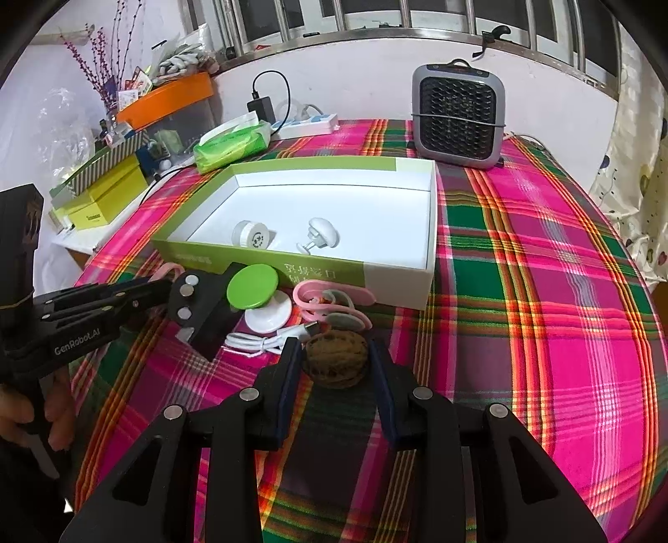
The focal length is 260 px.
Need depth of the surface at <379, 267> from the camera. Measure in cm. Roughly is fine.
13 cm.
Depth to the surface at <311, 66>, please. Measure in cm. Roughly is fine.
Roughly 43 cm.
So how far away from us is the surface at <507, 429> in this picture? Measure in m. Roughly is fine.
0.05 m.
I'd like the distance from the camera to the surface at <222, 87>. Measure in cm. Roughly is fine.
Estimated at 51 cm.
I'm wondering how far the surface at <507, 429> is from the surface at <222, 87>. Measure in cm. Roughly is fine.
The distance is about 81 cm.
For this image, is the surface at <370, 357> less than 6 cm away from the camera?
No.
